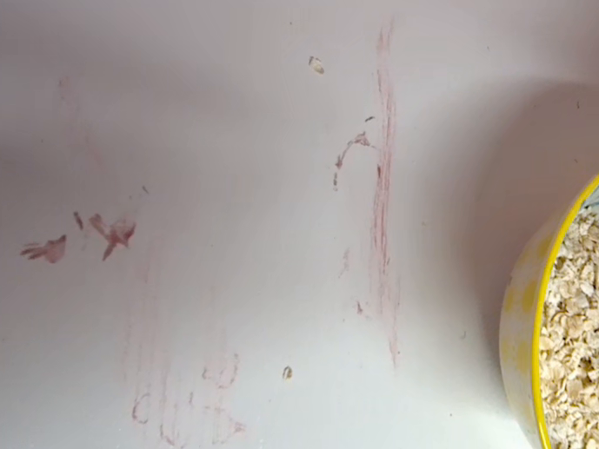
> I want to know how far point (196, 97) is from the camera. Report lengths in meters. Number only.
0.179
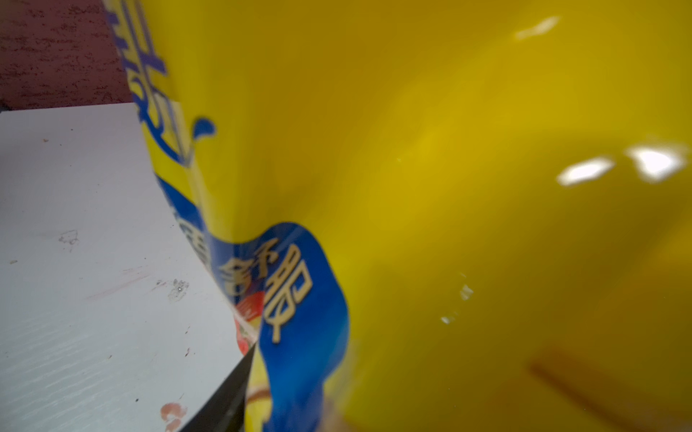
> I want to know how far point (123, 373) is from the camera. Report lengths in meters. Number only.
0.132
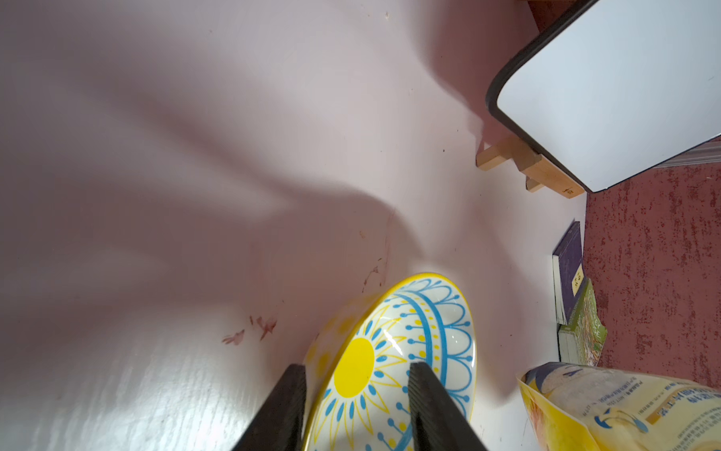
> I want to know how far point (346, 116) is from the camera. Report lengths in meters. Number only.
0.160
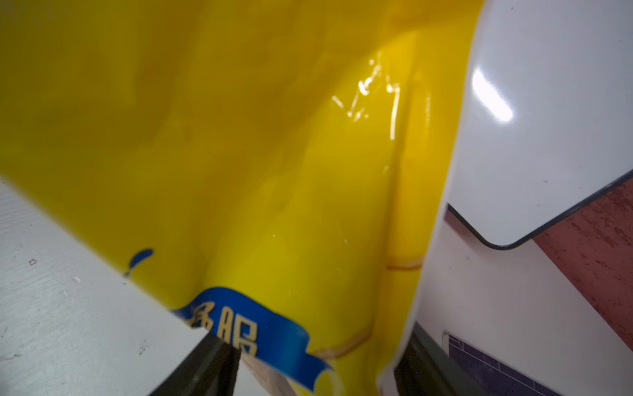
> I want to know how far point (149, 341) is from the camera. Report lengths in meters. Number only.
0.174
